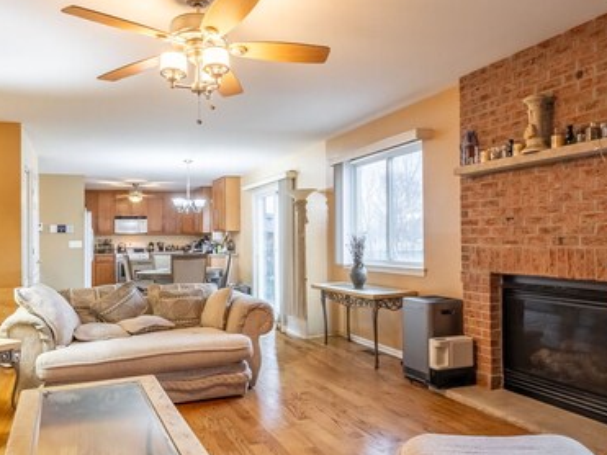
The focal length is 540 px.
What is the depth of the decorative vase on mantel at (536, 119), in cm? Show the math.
Edge pixels: (538, 93), (538, 151)
Real size: about 36.6 cm
Apparent size = 151 - 93 = 58 px
Depth = focal length * real size / apparent size = 540 * 36.6 / 58 = 340.8 cm
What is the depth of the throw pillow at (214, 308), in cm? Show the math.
Edge pixels: (225, 287), (214, 328)
Real size: about 35.9 cm
Apparent size = sqrt((225 - 214)^2 + (328 - 287)^2) = 42 px
Depth = focal length * real size / apparent size = 540 * 35.9 / 42 = 461.6 cm
